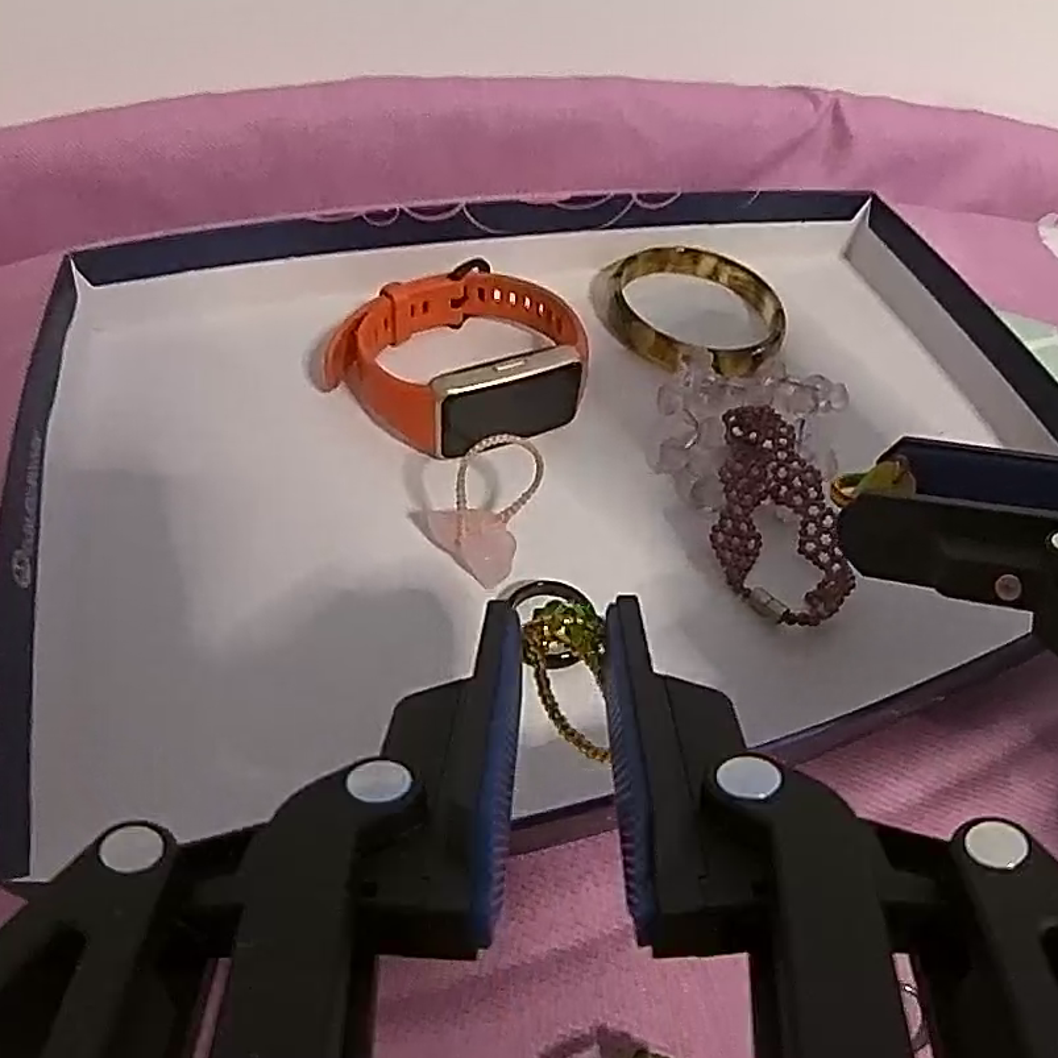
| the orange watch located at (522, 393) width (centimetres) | 7 |
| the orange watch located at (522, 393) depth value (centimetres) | 21 |
